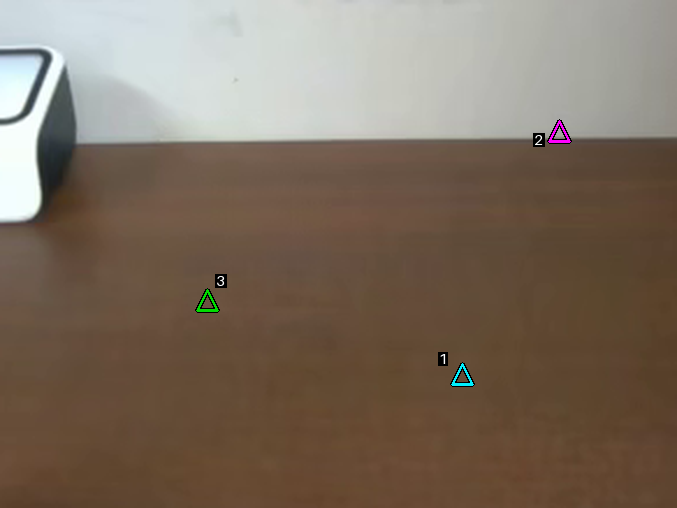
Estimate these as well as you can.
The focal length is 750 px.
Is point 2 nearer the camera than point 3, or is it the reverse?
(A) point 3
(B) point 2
A
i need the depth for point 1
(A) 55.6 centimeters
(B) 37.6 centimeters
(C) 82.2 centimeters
B
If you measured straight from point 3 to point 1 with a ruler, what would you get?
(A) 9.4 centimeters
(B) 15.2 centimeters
B
